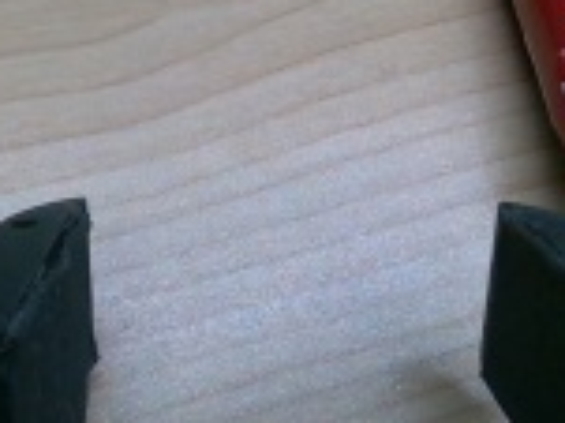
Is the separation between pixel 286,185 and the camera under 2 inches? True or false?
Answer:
False
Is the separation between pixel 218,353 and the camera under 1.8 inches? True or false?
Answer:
False
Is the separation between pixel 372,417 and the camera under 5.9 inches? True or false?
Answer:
True
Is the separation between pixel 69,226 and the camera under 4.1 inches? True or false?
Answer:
True
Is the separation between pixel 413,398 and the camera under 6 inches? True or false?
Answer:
True
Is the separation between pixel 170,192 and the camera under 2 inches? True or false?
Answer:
False
